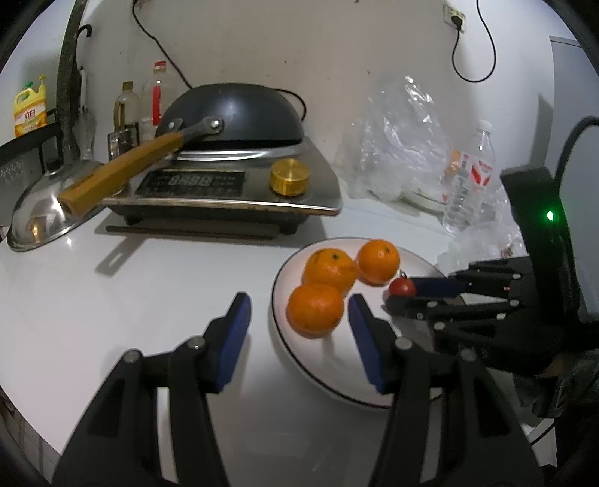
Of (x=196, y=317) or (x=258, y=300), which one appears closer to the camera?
(x=196, y=317)

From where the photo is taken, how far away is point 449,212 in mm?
361

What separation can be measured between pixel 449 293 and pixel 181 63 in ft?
2.506

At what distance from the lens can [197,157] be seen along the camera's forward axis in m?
0.253

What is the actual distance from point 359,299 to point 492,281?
0.420ft

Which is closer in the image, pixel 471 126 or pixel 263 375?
pixel 263 375

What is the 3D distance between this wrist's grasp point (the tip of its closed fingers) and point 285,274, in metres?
0.051

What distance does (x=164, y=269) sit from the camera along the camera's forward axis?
207 mm

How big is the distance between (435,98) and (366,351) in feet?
2.428

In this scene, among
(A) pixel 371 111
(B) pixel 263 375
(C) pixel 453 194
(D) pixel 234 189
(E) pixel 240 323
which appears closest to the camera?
(E) pixel 240 323

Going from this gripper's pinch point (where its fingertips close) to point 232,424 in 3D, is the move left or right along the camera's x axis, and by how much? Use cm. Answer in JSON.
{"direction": "left", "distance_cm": 3.9}

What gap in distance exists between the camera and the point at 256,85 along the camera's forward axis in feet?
1.101

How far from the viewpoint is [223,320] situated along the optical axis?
9.3 centimetres

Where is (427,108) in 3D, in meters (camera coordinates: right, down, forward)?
(0.212, -0.217, 0.285)

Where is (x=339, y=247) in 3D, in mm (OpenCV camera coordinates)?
(42, 6, 227)

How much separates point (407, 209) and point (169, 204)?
0.413 m

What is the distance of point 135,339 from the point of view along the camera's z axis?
13.5 cm

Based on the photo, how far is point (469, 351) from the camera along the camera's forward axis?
0.061 metres

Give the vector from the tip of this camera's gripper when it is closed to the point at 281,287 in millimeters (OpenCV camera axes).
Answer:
(-12, -1, 38)

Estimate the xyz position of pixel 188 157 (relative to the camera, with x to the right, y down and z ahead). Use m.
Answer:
(-0.137, -0.106, 0.252)

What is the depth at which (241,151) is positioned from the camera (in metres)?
0.271

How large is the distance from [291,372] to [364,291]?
0.104m

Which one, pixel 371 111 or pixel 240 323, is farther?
pixel 371 111

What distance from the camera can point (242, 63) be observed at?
462 mm

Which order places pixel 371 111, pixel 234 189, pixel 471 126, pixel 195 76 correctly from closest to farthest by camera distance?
pixel 234 189 < pixel 371 111 < pixel 195 76 < pixel 471 126

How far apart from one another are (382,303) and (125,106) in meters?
0.729

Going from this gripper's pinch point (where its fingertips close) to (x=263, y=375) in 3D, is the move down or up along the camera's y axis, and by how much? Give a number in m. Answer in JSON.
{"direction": "down", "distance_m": 0.057}
